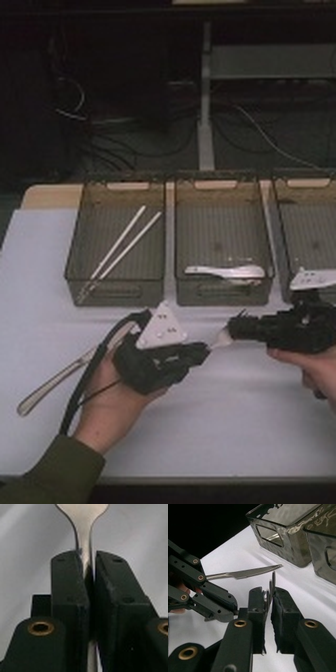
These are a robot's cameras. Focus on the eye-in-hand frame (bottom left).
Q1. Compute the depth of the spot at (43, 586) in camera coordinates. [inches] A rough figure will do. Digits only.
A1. 7

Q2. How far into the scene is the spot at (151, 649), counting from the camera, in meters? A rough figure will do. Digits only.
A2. 0.07

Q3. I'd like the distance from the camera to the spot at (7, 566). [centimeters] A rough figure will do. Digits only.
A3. 19

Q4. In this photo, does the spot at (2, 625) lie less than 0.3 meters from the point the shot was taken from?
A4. Yep

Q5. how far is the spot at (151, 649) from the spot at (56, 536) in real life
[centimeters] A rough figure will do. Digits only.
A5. 15

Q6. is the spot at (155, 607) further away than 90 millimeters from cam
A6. Yep

